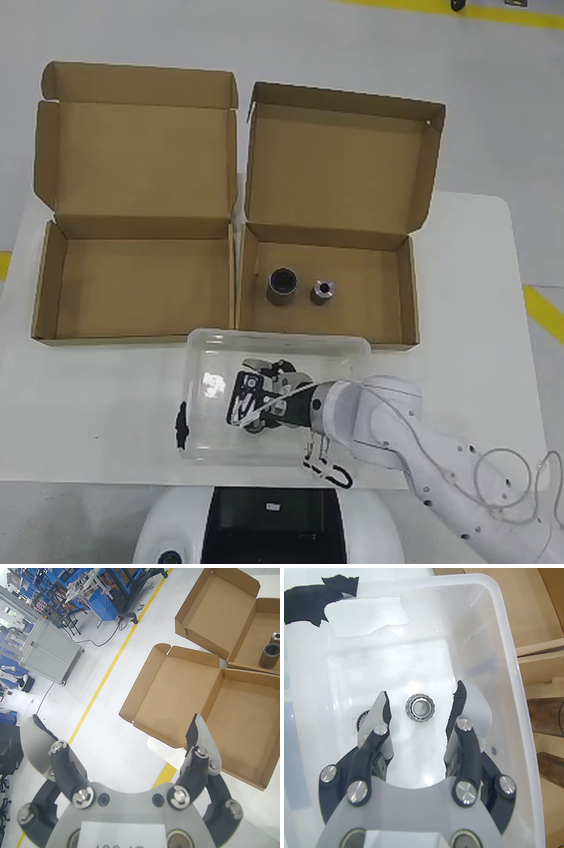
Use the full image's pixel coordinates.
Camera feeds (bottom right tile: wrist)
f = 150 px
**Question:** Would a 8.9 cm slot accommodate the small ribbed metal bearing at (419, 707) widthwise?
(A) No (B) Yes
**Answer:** (B) Yes

